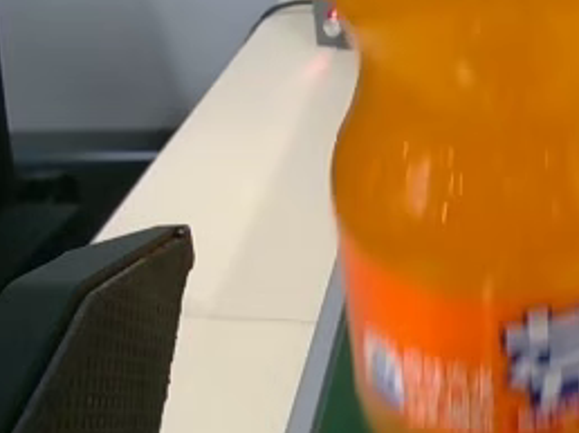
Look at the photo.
By my estimate, point (497, 330) is 0.14 m from the camera.
Checking the orange soda bottle at pixel (499, 153) against point (30, 286), the farther from the camera turns out to be the orange soda bottle at pixel (499, 153).
Point (566, 364) has a depth from the camera of 0.15 m.
The scene depth at point (39, 378) is 0.07 m.
